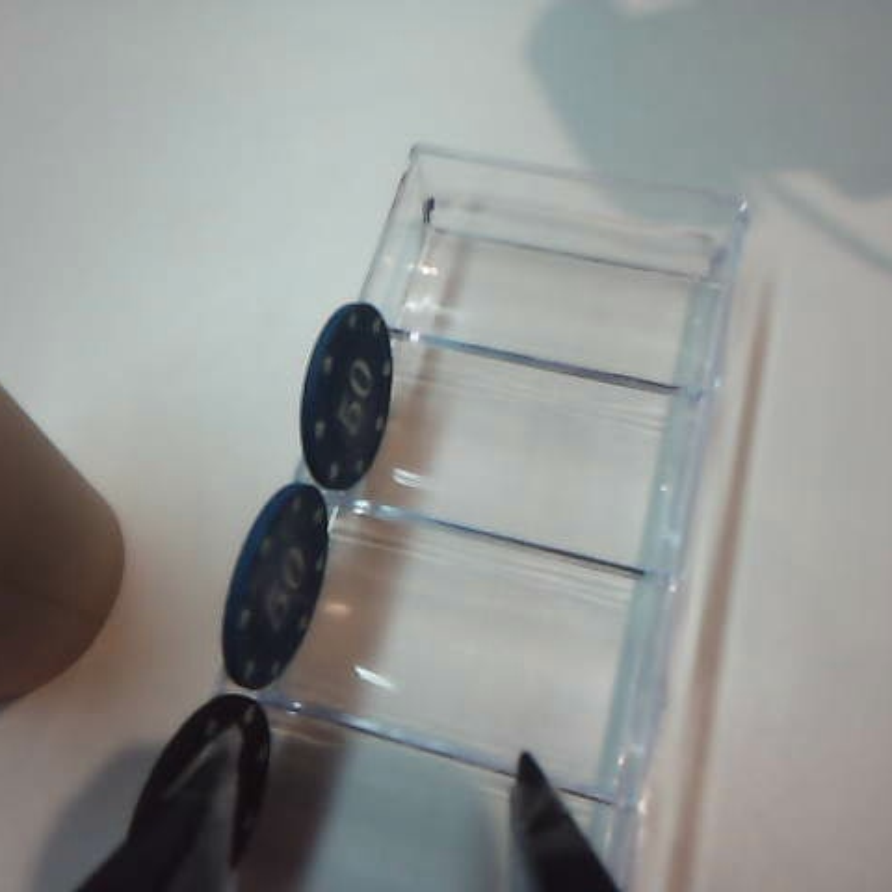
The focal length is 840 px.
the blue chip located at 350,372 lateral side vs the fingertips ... left
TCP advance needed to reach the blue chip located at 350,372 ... 9 cm
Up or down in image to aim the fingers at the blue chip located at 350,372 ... up
